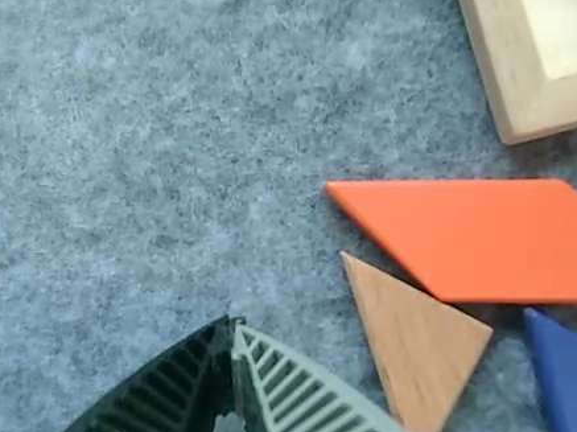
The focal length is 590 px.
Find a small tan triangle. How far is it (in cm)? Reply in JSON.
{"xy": [428, 346], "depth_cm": 12.0}
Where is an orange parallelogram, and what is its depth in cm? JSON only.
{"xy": [478, 241], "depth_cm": 12.0}
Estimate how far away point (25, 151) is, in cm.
14.3
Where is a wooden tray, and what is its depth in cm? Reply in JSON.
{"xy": [560, 29], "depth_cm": 12.7}
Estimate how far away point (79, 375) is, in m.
0.137
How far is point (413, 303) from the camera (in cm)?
12.1
